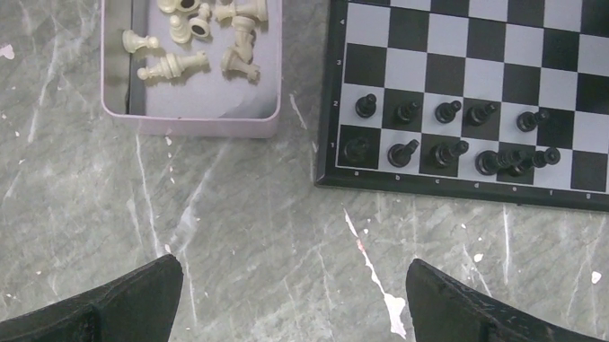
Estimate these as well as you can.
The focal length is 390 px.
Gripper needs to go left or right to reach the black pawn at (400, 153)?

The black pawn at (400, 153)? right.

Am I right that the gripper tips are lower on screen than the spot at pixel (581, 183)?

Yes.

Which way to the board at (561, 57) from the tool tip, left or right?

Right!

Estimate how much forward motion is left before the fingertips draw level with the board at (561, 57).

Around 21.6 cm to go.

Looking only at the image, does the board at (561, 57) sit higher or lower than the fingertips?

In the image, the board at (561, 57) appears higher than the fingertips.

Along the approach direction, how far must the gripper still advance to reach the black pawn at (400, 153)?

Approx. 13.1 cm.

